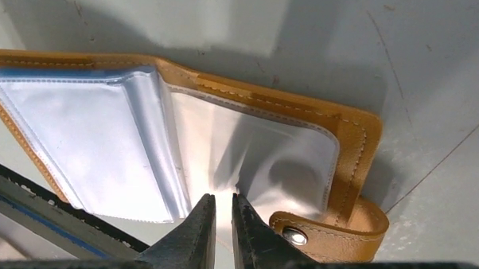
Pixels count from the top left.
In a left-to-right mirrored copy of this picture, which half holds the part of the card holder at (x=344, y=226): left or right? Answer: Left.
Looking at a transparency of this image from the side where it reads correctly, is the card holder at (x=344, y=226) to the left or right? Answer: Right.
